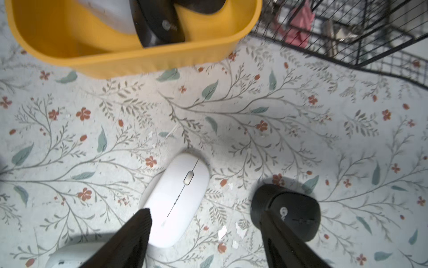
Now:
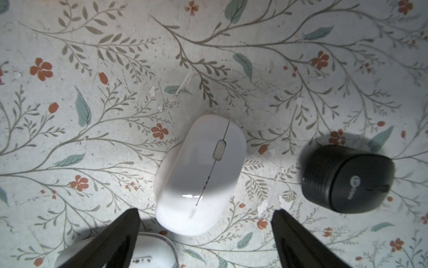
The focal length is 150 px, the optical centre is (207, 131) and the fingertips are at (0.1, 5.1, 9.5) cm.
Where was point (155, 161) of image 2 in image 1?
[144, 183]
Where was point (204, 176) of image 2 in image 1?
[176, 195]
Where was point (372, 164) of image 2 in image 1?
[297, 200]
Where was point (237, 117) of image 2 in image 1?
[206, 157]
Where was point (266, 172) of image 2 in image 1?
[225, 202]
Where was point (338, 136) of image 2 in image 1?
[278, 178]
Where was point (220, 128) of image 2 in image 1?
[191, 163]
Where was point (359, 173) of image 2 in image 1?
[287, 206]
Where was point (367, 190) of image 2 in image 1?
[293, 219]
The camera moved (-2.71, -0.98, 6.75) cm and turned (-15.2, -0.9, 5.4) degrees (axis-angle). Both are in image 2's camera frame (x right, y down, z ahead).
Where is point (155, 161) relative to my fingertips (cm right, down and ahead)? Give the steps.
In image 1: (144, 183)
Lens distortion: small, but non-square pixels can throw off triangulation
Depth by eye ~ 14.6 cm
Right of the camera ~ -5.1 cm
Down from the camera ~ 2.7 cm
From the fingertips = (right, down, depth) - fingertips = (-5.1, 2.7, 14.6) - (0.1, 5.1, 9.5) = (-5.2, -2.4, 5.1) cm
Between the fingers? no
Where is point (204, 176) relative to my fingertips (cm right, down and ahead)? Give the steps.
In image 1: (176, 195)
Lens distortion: small, but non-square pixels can throw off triangulation
Depth by eye ~ 12.3 cm
Right of the camera ~ -0.2 cm
Down from the camera ~ 3.4 cm
From the fingertips = (right, down, depth) - fingertips = (-0.2, 3.4, 12.3) - (0.1, 5.1, 9.5) = (-0.3, -1.7, 2.8) cm
Between the fingers? no
